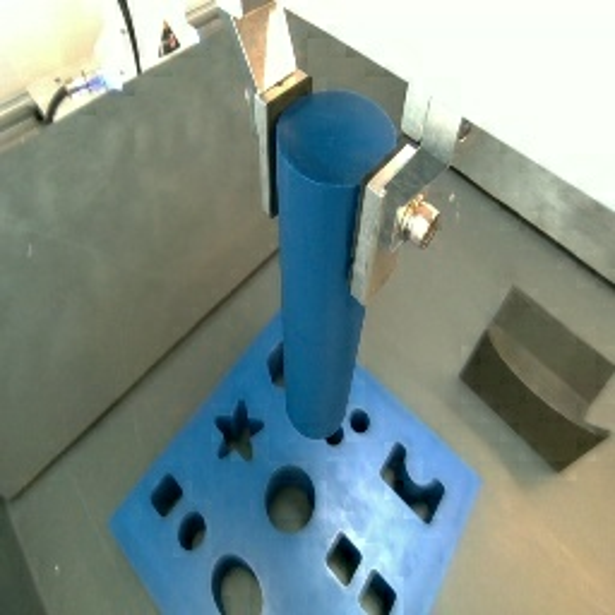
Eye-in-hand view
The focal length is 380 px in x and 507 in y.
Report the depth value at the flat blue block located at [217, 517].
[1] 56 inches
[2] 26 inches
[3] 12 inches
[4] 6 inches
3
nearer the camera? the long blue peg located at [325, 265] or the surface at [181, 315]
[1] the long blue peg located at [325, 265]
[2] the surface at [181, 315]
1
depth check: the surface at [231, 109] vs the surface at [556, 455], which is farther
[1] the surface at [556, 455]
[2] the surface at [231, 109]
2
